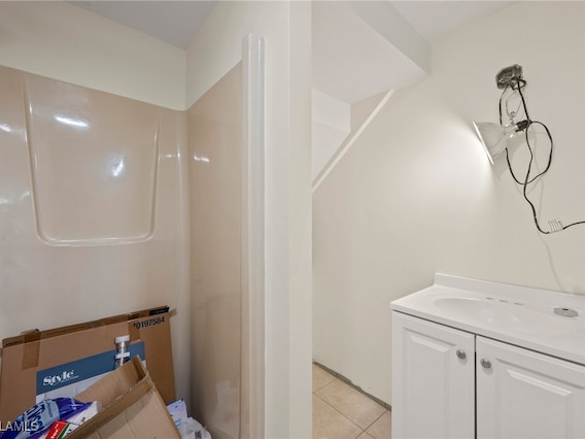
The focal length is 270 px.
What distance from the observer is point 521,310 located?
51.3 inches

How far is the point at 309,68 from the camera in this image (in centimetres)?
97

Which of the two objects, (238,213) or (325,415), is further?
(325,415)

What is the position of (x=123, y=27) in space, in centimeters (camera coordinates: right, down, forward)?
(-91, -103, 147)

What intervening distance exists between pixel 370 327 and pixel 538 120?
1616mm

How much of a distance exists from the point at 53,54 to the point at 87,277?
1071 mm

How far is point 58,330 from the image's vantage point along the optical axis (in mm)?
1236

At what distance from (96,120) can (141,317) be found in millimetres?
1032

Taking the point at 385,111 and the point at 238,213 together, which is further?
the point at 385,111

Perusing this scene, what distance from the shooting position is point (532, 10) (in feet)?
4.39

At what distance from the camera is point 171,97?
5.33 feet

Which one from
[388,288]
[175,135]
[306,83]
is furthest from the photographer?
[388,288]

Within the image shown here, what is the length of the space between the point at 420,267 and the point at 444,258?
160mm

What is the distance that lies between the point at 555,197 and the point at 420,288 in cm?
85

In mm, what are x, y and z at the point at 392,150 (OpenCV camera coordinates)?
(704, -479, 1872)

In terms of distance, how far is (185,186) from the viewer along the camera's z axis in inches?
64.7

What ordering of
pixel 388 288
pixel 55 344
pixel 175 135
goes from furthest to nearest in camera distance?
pixel 388 288 > pixel 175 135 > pixel 55 344

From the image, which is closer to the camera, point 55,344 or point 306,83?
point 306,83

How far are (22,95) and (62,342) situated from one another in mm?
1104

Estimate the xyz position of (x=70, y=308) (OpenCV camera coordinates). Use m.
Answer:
(-1.06, 0.43, 1.32)

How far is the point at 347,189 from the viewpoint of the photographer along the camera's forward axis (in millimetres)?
2175

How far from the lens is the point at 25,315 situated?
1.22m

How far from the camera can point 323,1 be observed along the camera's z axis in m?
1.19
